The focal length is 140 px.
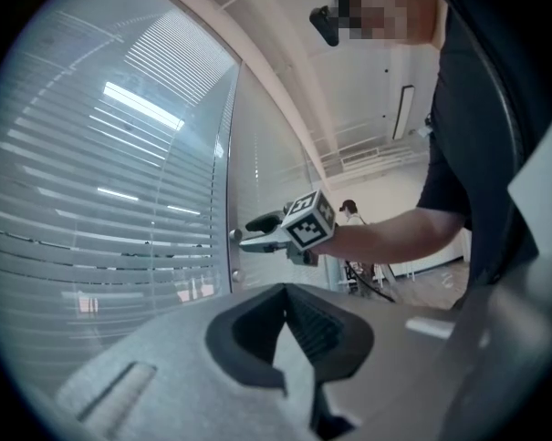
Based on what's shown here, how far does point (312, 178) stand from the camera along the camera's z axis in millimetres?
1468

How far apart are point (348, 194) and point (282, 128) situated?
8.209 ft

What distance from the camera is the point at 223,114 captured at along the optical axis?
407mm

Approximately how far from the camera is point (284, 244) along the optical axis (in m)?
0.256

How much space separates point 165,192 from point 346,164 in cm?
347.3

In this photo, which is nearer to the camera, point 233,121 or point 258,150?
point 233,121

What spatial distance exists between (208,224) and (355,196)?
3.255 meters

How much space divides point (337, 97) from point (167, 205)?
8.595ft

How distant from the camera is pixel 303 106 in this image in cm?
175.1

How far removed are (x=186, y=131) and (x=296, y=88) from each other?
82.79 inches

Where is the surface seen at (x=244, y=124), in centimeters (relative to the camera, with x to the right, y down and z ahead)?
(-13.7, -42.3, 52.4)

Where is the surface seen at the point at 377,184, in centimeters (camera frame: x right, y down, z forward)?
(232.8, -81.8, 270.0)

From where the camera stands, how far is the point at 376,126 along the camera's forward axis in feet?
6.830

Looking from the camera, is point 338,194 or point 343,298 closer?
point 343,298

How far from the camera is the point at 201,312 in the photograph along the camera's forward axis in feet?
0.207

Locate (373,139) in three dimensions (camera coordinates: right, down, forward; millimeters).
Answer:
(2174, -1787, 2415)

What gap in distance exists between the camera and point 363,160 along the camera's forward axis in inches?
106.83

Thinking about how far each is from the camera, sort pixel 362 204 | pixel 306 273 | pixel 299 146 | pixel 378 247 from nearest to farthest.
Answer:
pixel 378 247, pixel 306 273, pixel 299 146, pixel 362 204

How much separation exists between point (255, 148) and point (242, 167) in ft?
0.543

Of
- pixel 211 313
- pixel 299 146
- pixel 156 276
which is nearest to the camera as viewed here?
pixel 211 313

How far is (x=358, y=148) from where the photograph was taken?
267.6cm

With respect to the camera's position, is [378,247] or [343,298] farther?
[378,247]

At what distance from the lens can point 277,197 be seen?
0.629m
